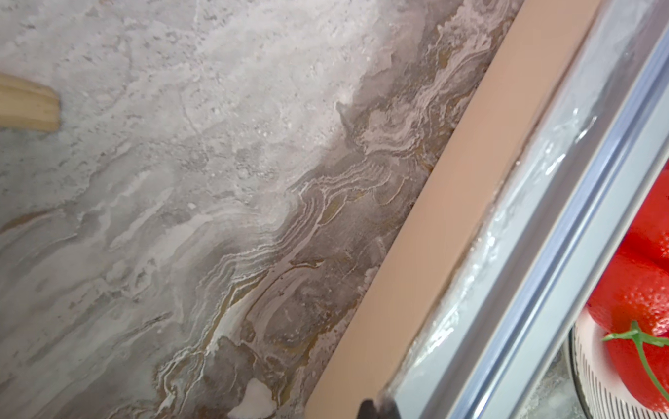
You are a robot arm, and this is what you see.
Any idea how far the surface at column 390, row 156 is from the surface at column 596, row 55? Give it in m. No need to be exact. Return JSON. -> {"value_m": 0.08}
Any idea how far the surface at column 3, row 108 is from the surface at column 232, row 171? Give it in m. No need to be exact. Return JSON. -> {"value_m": 0.06}
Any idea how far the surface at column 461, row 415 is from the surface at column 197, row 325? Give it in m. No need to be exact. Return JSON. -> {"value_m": 0.11}
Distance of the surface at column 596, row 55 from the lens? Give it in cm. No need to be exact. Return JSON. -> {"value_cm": 9}
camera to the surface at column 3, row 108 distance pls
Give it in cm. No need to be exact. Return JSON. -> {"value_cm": 11}
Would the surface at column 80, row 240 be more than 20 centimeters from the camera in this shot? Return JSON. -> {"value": false}
